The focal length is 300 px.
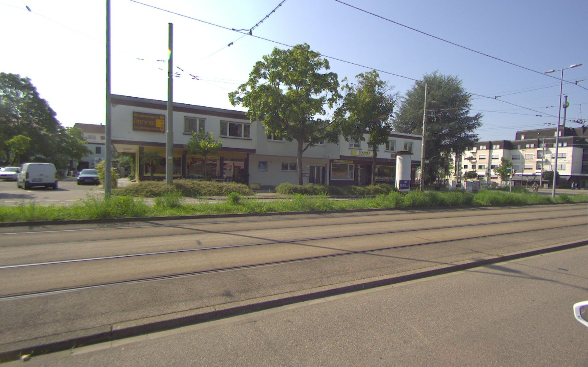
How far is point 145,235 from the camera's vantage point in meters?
7.22

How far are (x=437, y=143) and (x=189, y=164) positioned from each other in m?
41.1

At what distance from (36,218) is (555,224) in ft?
55.0

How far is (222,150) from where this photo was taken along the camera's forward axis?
97.7 ft

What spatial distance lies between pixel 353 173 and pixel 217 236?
32.1 meters

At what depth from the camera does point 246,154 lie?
101 ft

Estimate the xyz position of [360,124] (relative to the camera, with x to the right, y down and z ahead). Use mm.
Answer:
(5959, -5469, 28025)

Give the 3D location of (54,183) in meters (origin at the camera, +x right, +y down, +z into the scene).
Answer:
(-16.68, -0.11, 20.81)

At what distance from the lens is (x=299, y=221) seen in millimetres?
9879

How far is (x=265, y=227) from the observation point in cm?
898

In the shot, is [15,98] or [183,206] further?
[15,98]

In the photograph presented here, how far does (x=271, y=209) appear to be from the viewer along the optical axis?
37.5ft

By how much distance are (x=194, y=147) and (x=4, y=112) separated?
34.2m

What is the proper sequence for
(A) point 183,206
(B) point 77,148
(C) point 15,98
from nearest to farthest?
(A) point 183,206 < (C) point 15,98 < (B) point 77,148

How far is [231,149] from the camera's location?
92.3 ft

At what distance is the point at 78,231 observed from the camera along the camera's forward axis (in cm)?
752

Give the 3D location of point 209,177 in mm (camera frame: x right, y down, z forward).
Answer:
(-7234, -631, 25255)

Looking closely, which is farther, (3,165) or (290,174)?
(3,165)

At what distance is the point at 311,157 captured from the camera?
34.7 metres

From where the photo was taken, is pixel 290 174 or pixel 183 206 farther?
pixel 290 174

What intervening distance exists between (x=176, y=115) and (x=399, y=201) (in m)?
19.8

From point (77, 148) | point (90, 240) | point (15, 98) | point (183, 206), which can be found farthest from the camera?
point (77, 148)

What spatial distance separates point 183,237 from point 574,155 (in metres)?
101
